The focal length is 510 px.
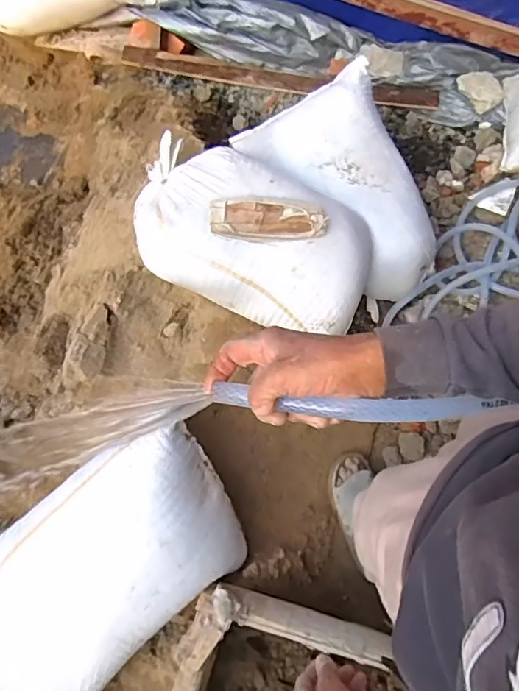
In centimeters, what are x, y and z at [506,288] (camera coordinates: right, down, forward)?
(66.2, -15.5, 128.2)

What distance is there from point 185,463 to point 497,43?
134.7 cm

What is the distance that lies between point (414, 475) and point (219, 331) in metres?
0.737

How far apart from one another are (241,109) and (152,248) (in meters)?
0.794

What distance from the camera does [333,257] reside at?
41.57 inches

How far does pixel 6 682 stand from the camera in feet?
3.417

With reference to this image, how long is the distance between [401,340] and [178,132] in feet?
3.915

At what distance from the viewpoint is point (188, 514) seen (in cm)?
97.7

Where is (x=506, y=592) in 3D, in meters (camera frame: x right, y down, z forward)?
(0.113, 0.111, 0.228)

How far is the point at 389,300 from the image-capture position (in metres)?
1.329

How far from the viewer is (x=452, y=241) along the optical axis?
1.373 m

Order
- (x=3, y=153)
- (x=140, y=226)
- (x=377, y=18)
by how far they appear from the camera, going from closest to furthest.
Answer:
1. (x=140, y=226)
2. (x=377, y=18)
3. (x=3, y=153)

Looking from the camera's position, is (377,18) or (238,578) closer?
(238,578)

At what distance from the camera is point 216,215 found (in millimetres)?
1021

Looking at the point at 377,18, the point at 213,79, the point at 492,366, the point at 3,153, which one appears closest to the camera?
the point at 492,366

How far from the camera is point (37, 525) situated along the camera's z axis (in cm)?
103.7

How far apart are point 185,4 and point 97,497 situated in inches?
56.64

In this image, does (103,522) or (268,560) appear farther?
(268,560)

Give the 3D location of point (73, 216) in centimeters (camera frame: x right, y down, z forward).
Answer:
(-46.2, -33.5, 136.5)

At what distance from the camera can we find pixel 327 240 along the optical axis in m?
1.047

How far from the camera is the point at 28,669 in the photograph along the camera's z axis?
1029mm

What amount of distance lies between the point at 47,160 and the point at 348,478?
55.48 inches

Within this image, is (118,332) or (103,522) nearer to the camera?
(103,522)
